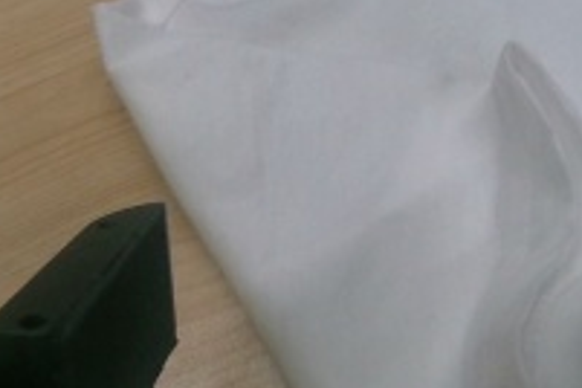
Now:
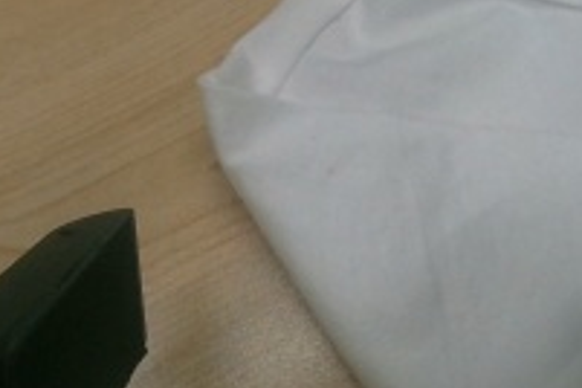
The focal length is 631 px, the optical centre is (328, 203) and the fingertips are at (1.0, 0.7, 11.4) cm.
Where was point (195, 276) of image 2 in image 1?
[83, 162]
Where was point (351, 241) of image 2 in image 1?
[201, 131]
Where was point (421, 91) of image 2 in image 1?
[273, 27]
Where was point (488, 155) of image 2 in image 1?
[317, 73]
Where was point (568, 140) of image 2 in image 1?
[383, 65]
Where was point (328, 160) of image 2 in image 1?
[192, 73]
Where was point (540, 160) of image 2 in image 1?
[358, 78]
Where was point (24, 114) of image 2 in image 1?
out of view
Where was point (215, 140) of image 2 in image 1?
[103, 53]
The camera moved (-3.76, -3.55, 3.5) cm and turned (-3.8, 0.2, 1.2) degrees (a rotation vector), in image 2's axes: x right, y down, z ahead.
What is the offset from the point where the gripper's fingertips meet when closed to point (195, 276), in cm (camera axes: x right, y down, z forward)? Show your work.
Same point in image 1: (83, 162)
Lens distortion: small
With the camera's turn undone = (83, 162) rotated by (3.8, -0.2, -1.2) degrees = (78, 125)
Shift in y = 125 - 276 = -151 px
Pixels from centre = 125 - 203 = -78 px
Depth = (focal length × move down - pixels from centre × move ahead) / shift = (631 × (-3.55) - (-78) × 3.5) / (-151) = (-2240.05 - (-273)) / (-151) = -1967.05 / (-151) = 13.0 cm
Right of the camera = (x - centre x) × depth / focal length = (195 - 328) × 13.0 / 631 = -2.7 cm
Down from the camera = (y - centre y) × depth / focal length = (276 - 203) × 13.0 / 631 = 1.5 cm
Offset = (right, down, depth) - fingertips = (-2.7, 1.5, 13.0) - (1.0, 0.7, 11.4) = (-3.7, 0.8, 1.6) cm
Is that point where the fingertips would close? maybe
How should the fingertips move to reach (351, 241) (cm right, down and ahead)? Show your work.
Same point in image 1: (201, 131)
Lens distortion: small
With the camera's turn undone = (201, 131) rotated by (3.8, -0.2, -1.2) degrees = (196, 91)
Shift in x = 196 - 351 = -155 px
Pixels from centre = 196 - 328 = -132 px
Depth = (focal length × move right - pixels from centre × move ahead) / shift = (631 × (-3.76) - (-132) × 3.5) / (-155) = (-2372.56 - (-462)) / (-155) = -1910.56 / (-155) = 12.3 cm
Right of the camera = (x - centre x) × depth / focal length = (351 - 328) × 12.3 / 631 = 0.4 cm
Down from the camera = (y - centre y) × depth / focal length = (241 - 203) × 12.3 / 631 = 0.7 cm
Offset = (right, down, depth) - fingertips = (0.4, 0.7, 12.3) - (1.0, 0.7, 11.4) = (-0.6, 0.0, 0.9) cm
Is that point where the fingertips would close? maybe
